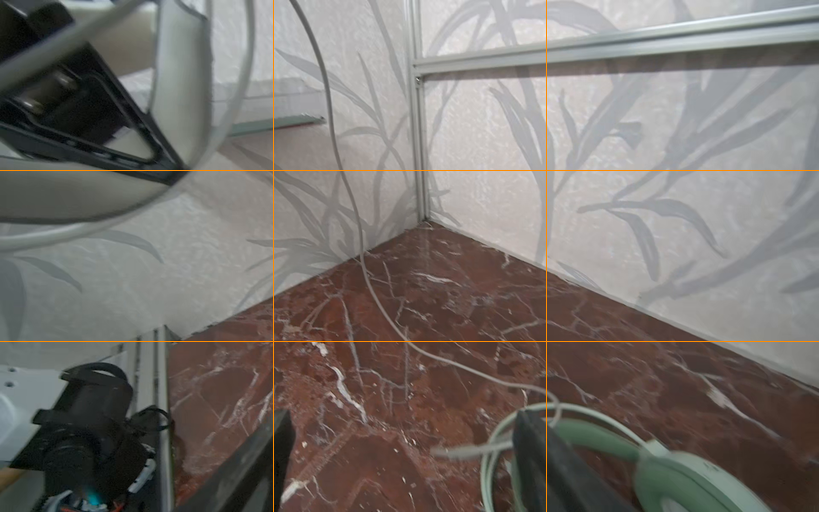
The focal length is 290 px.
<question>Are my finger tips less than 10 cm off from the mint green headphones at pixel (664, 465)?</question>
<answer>No.</answer>
